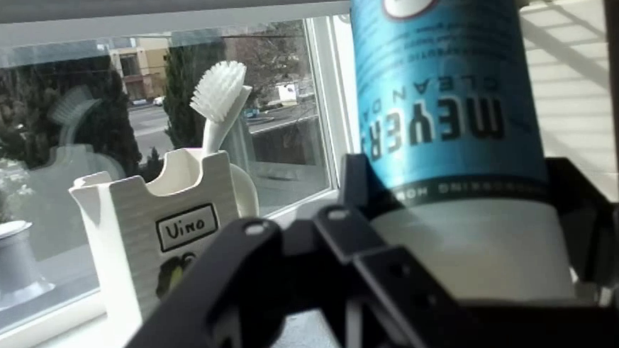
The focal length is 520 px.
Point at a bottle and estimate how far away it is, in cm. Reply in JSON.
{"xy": [449, 127], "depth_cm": 13.9}
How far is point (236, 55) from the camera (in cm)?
82.1
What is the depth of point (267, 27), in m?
0.845
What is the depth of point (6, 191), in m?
0.653
